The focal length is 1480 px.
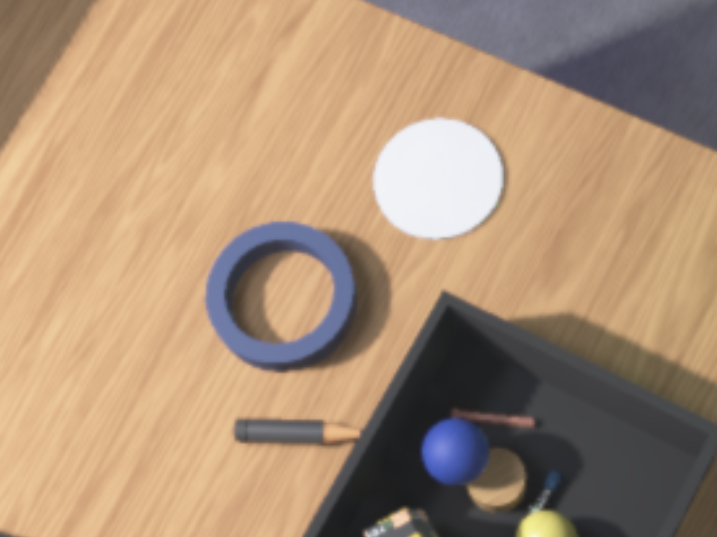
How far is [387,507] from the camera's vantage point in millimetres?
980

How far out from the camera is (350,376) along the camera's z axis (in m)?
1.018

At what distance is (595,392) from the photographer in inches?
37.33

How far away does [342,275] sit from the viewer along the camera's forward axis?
1019 millimetres

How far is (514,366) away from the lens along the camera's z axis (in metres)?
0.999

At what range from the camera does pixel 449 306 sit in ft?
3.112

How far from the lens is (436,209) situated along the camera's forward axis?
3.436ft
